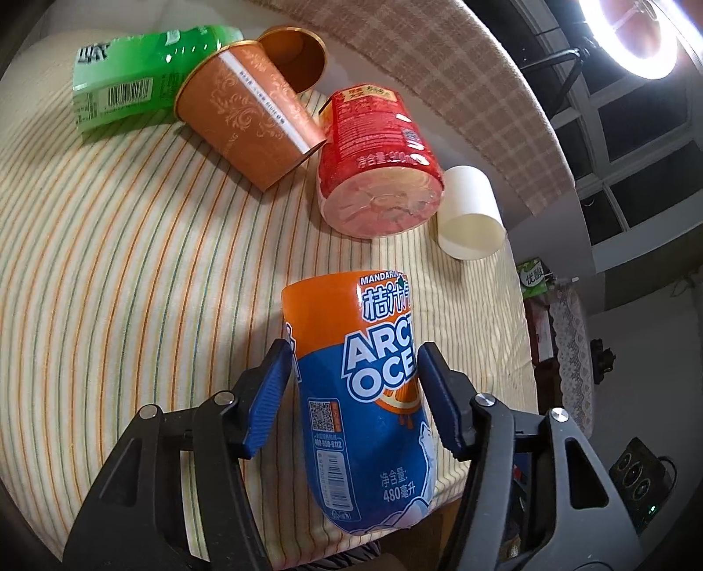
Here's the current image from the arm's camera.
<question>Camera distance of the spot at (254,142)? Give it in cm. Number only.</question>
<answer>12.4</answer>
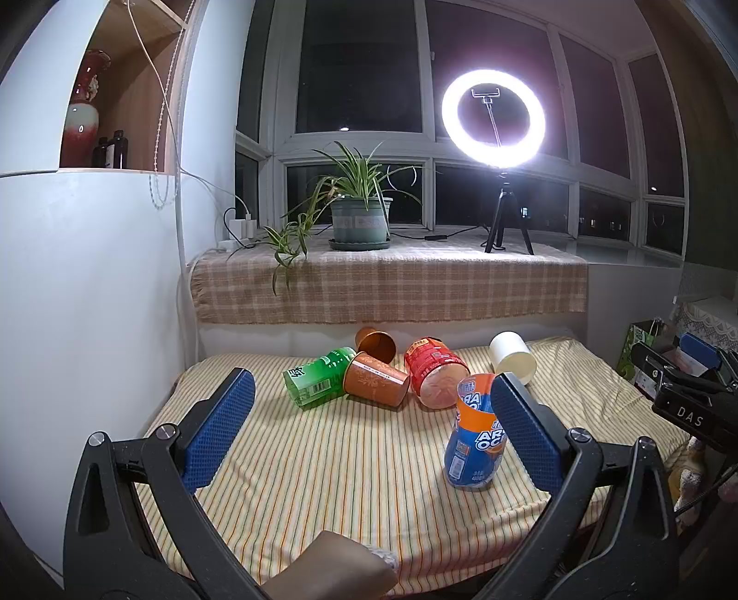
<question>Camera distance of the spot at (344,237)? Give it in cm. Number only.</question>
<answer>61.5</answer>
